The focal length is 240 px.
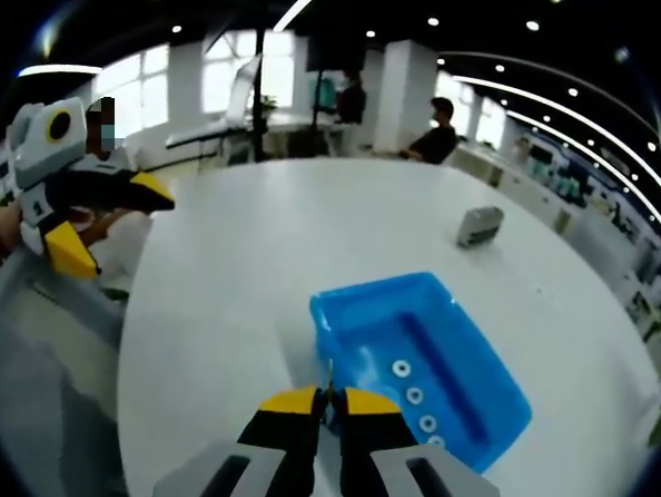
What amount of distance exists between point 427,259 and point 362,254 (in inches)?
4.02

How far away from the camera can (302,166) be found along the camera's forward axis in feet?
2.127

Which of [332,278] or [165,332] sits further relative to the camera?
[332,278]

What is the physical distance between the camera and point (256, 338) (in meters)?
0.196

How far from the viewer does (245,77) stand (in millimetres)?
615

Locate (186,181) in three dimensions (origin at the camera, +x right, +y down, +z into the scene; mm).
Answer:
(-391, -194, 538)

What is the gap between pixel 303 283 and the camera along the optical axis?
26.1 centimetres

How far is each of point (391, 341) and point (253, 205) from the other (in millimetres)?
337

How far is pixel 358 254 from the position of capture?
0.316 m

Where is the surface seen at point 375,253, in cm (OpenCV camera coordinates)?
(6.3, 0.7, 32.4)

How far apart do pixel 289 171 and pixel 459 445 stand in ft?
2.119

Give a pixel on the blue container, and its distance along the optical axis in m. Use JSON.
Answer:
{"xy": [347, 328], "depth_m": 0.206}

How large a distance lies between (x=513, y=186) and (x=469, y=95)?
3.811 m

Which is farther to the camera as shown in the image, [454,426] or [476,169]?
[476,169]

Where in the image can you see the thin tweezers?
(331,378)

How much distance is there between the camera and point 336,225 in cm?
37.6

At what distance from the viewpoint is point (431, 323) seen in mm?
204

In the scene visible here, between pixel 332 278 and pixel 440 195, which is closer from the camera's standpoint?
pixel 332 278

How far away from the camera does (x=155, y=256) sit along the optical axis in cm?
27.3
